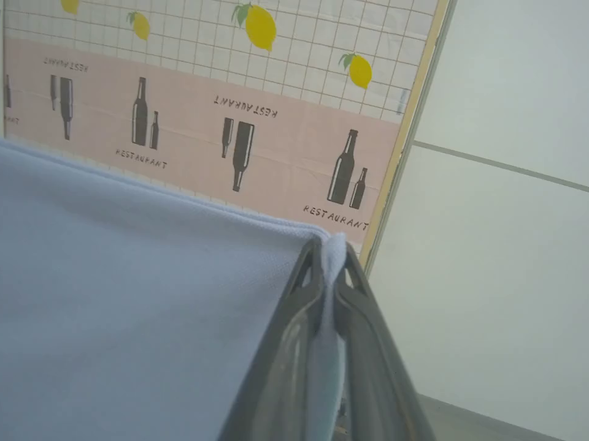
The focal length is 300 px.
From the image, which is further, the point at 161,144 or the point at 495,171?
the point at 161,144

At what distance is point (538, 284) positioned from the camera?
79.5 cm

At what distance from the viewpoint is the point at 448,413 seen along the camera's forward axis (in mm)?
976

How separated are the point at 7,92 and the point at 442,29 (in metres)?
1.313

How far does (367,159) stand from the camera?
736 mm

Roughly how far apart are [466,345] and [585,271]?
39.1cm

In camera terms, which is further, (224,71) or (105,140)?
(105,140)

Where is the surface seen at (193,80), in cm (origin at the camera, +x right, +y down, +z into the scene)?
(-26.4, -36.9, 81.2)

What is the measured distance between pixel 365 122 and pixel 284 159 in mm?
223

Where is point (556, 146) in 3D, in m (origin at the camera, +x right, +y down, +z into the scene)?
(0.652, -0.184, 0.692)

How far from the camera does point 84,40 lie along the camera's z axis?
868 millimetres

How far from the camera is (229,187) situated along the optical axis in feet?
2.812

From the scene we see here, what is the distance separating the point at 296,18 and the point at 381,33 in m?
0.204

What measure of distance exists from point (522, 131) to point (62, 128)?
4.297 feet

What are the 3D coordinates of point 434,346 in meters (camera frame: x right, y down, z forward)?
(0.446, 0.404, 0.930)

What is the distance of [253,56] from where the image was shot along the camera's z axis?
2.479 ft

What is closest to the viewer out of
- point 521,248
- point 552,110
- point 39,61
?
point 552,110

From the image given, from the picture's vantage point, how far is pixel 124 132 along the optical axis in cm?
90.8

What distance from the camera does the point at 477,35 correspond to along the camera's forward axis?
682 millimetres

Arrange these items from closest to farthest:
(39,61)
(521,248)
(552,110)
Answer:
(552,110) → (521,248) → (39,61)

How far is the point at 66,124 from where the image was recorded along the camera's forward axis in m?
0.958

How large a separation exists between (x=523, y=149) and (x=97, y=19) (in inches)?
46.64
